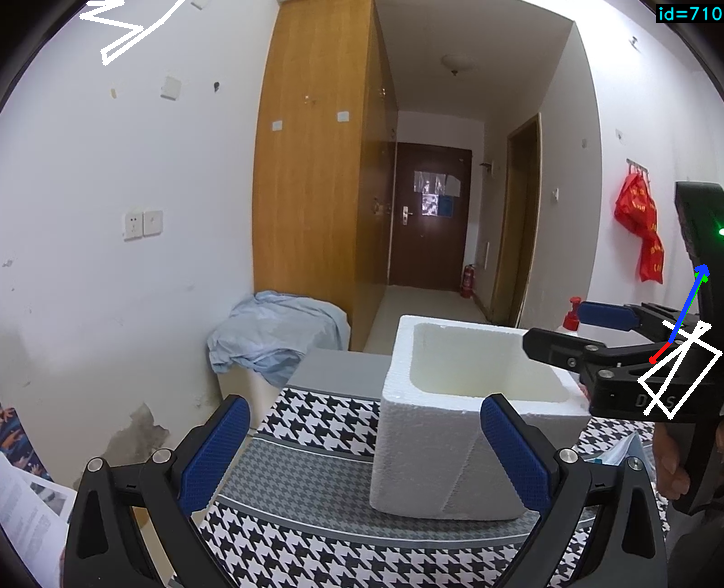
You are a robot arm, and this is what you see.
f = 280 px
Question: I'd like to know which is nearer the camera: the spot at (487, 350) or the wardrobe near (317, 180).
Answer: The spot at (487, 350).

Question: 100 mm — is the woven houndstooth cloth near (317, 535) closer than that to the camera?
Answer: No.

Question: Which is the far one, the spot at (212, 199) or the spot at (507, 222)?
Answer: The spot at (507, 222).

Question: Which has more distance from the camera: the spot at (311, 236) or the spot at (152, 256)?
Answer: The spot at (311, 236).

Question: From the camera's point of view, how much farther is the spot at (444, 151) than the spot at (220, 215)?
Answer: Around 2247 mm.

